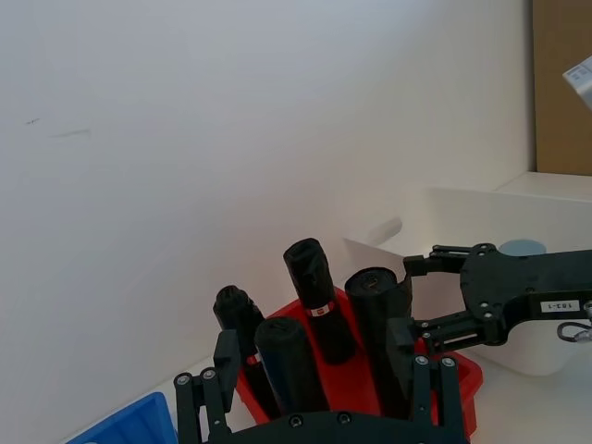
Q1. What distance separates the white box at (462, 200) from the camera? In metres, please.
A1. 0.555 m.

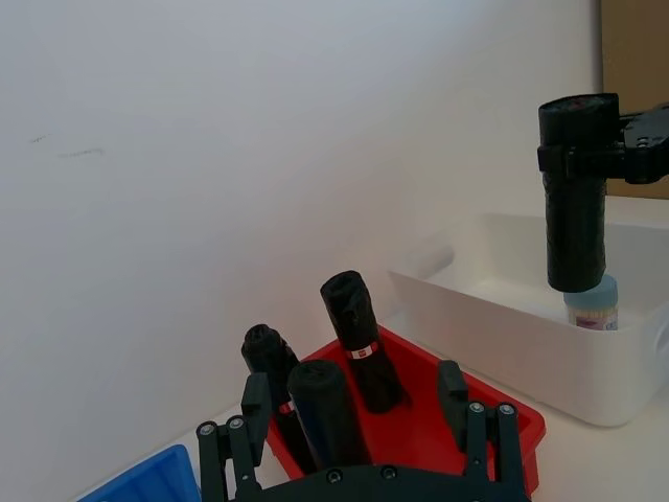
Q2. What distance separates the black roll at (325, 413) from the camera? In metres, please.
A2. 0.275 m.

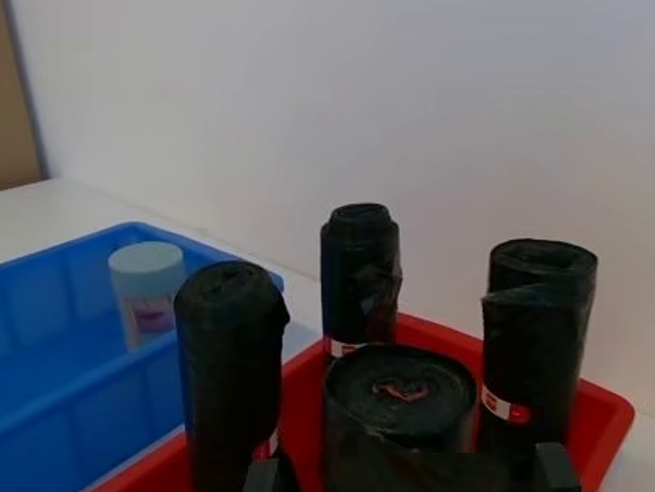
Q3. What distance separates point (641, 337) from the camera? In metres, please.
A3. 0.394 m.

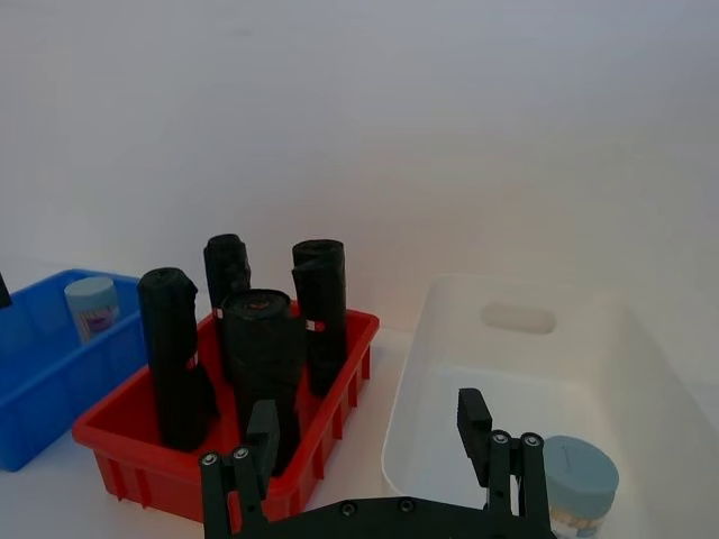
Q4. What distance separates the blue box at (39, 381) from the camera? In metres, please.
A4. 0.370 m.

